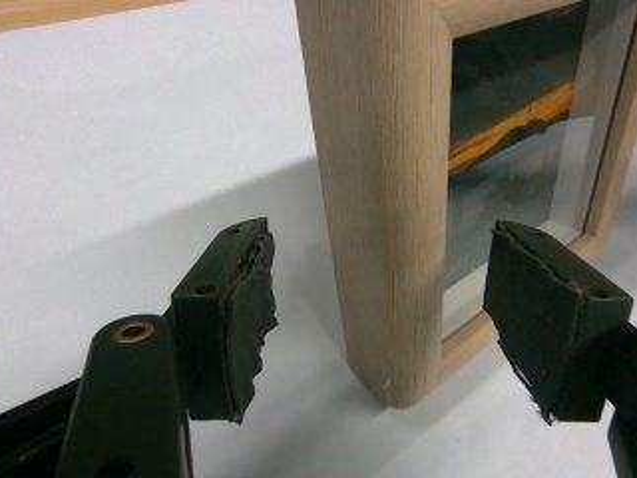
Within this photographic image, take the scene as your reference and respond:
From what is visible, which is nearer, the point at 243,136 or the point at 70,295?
the point at 70,295

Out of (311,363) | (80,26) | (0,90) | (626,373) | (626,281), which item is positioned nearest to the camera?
(626,373)

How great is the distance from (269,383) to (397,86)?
108 millimetres

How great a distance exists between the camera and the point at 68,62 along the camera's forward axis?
9.50 inches

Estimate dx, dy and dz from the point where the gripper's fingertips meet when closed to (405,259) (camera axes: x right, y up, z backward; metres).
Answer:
(0.003, 0.003, 0.022)

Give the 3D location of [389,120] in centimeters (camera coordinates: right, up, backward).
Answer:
(1.3, 2.1, -7.7)

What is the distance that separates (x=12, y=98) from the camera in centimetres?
21.9

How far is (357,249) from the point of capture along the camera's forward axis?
0.318ft

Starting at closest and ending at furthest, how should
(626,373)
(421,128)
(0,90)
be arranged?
(626,373)
(421,128)
(0,90)

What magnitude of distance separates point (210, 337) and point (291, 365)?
84mm

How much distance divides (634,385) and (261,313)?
66 millimetres

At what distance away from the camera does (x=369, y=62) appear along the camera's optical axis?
2.82 inches

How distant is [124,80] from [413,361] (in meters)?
0.212

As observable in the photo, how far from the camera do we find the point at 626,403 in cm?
6.5

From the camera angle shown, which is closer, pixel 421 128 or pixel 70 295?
pixel 421 128

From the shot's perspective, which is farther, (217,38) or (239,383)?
(217,38)

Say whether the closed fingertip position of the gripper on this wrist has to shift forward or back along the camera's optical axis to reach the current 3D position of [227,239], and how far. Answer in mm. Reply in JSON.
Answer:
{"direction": "back", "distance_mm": 23}

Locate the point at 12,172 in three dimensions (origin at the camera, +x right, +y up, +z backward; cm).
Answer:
(-13.1, 2.9, -19.1)

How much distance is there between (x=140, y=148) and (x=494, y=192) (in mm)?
161

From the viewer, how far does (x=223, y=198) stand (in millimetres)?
193

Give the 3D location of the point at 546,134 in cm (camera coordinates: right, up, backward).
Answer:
(7.6, 3.5, -14.0)

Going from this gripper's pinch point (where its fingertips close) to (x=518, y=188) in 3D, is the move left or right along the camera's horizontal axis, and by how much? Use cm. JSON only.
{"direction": "right", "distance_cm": 4.9}

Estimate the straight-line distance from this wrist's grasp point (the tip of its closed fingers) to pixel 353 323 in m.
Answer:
0.019

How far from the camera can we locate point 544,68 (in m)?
0.122

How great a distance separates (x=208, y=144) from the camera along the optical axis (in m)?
0.212

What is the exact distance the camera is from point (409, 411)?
0.144m
